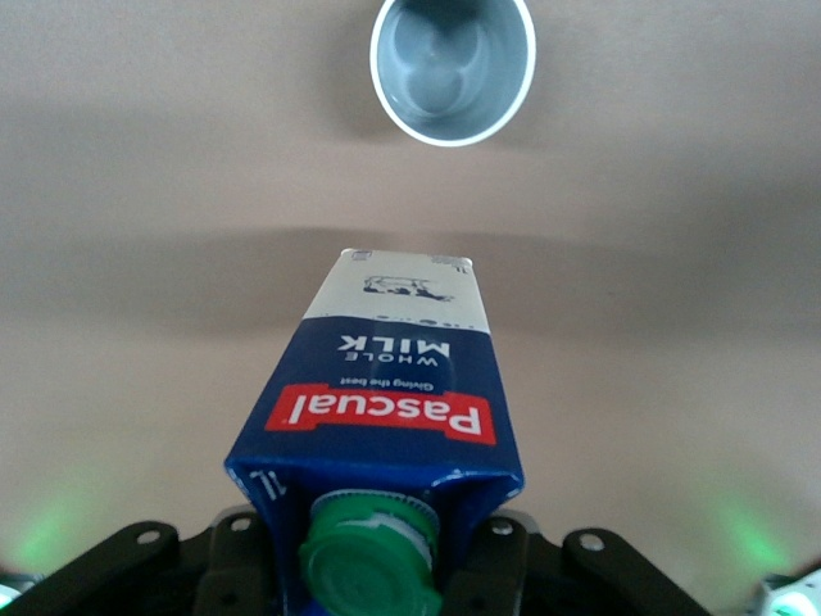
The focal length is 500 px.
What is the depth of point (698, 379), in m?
0.460
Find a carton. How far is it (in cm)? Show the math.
Position in the image: (382, 397)
Edges: (225, 460), (503, 394)
Apparent size = √((503 - 225)² + (460 - 394)²) = 286 px
Physical size ≈ 7.1 cm
Depth = focal length × physical size / apparent size = 500 × 7.1 / 286 = 12.4 cm
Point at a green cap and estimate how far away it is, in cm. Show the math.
Position in the image: (368, 551)
Edges: (299, 553), (435, 553)
Apparent size = 435 - 299 = 136 px
Physical size ≈ 3.0 cm
Depth = focal length × physical size / apparent size = 500 × 3.0 / 136 = 11.0 cm
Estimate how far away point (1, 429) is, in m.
0.445
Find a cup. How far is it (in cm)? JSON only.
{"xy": [452, 60], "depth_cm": 32.7}
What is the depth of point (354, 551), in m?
0.105
